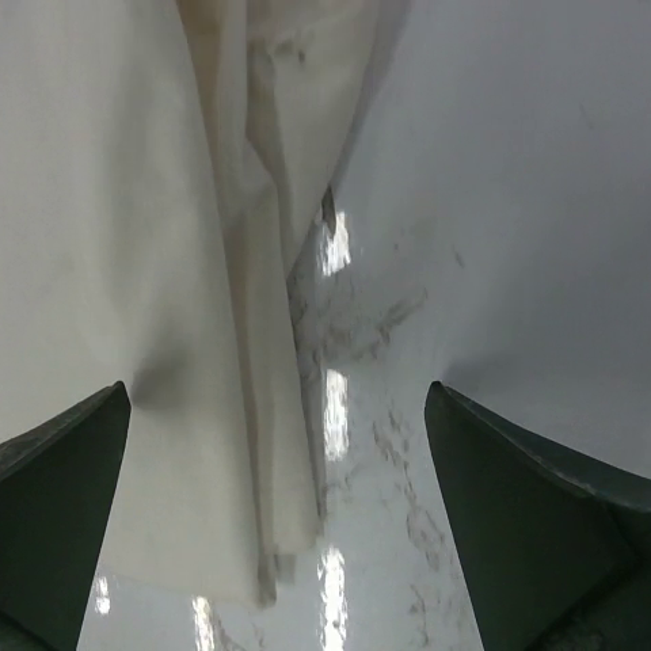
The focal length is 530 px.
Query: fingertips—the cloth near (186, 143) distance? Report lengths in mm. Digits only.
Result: 72
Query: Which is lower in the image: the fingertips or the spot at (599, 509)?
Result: the spot at (599, 509)
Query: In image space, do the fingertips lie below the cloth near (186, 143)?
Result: yes
